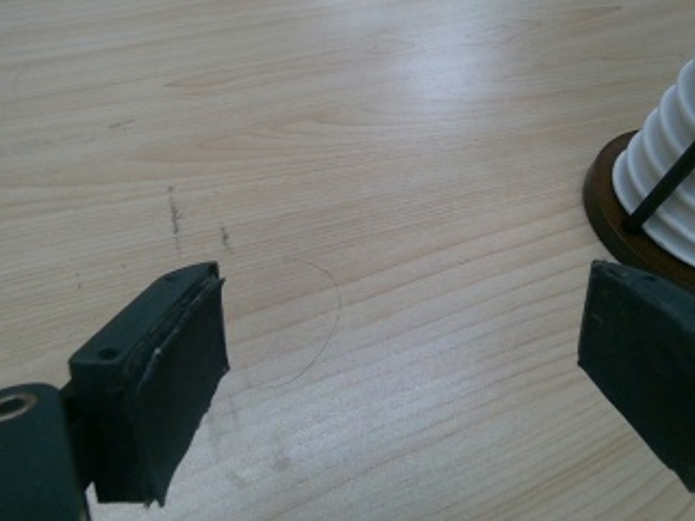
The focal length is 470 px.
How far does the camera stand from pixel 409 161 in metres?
0.25

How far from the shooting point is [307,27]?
1.024 feet

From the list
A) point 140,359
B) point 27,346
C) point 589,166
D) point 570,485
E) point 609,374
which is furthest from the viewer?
point 589,166

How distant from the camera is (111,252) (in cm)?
21.0

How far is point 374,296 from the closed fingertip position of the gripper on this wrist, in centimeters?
9.0

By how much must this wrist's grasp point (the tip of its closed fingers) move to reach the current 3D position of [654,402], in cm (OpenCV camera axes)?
(4.1, 1.7, -3.5)

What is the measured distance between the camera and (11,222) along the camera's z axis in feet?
0.71

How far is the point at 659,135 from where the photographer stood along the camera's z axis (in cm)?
19.7

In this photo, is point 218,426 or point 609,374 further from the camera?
point 218,426

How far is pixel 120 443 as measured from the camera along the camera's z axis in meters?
0.07

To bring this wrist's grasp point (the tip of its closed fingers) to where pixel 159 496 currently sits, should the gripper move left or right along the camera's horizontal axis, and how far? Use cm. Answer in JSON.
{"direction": "left", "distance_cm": 3.9}

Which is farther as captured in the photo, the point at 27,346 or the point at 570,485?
the point at 27,346

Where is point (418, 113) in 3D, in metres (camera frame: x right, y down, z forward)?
(0.040, -0.084, 0.268)

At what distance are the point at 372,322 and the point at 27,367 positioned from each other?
0.13 meters

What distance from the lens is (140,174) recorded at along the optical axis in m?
0.24

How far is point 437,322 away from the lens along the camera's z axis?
0.645 feet

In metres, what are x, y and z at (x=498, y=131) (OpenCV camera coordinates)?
(0.085, -0.072, 0.262)

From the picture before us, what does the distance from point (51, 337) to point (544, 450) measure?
0.636 feet

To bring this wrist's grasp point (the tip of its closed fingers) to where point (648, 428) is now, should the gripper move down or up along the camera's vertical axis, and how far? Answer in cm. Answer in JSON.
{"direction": "down", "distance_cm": 2.2}

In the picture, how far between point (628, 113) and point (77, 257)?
1.002ft

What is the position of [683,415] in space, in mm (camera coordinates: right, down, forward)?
(53, 24, 72)

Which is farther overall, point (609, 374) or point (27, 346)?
point (27, 346)

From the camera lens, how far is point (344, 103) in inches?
10.65

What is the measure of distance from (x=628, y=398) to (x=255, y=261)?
0.516 ft

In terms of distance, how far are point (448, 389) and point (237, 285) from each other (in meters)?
0.10

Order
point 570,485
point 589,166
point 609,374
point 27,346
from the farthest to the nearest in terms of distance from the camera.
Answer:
point 589,166 > point 27,346 > point 570,485 > point 609,374
